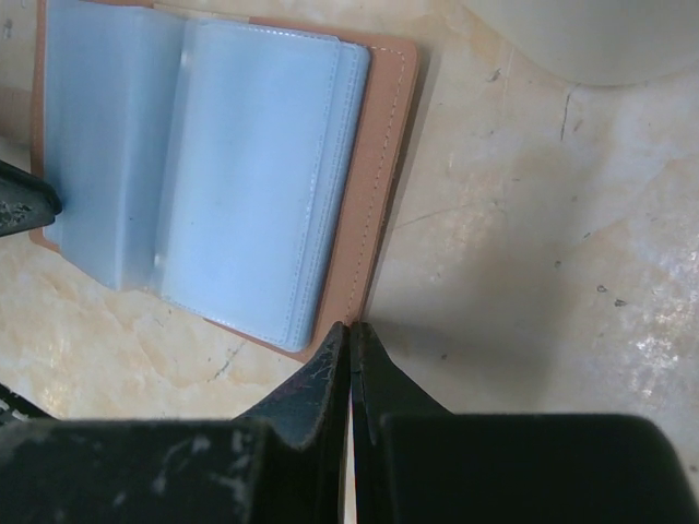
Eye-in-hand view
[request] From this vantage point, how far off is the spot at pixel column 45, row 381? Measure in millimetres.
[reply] 225 mm.
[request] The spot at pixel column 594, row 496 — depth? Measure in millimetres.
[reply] 30 mm from the camera.
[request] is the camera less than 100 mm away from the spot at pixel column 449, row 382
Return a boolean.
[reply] false
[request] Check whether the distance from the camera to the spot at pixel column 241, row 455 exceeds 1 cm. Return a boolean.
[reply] true
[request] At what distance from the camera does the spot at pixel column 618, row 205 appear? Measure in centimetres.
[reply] About 11.8 cm.
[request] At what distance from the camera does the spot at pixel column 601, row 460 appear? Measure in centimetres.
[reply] Somewhere near 3.1 cm.
